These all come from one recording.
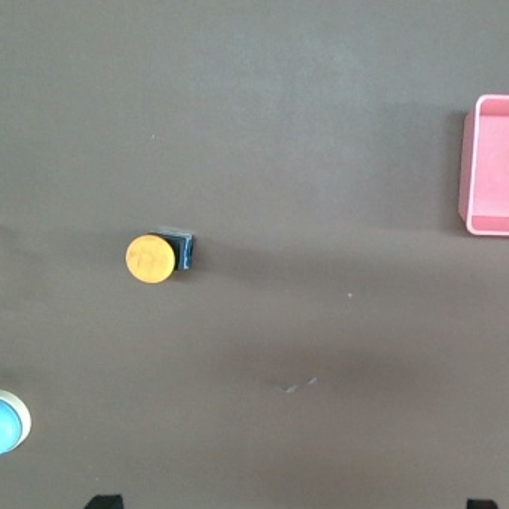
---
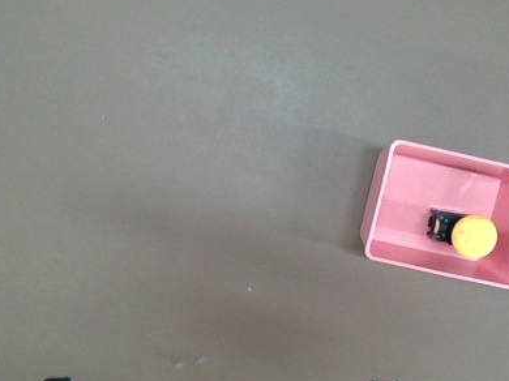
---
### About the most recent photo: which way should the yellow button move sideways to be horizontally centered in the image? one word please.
left

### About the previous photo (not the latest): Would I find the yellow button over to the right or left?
left

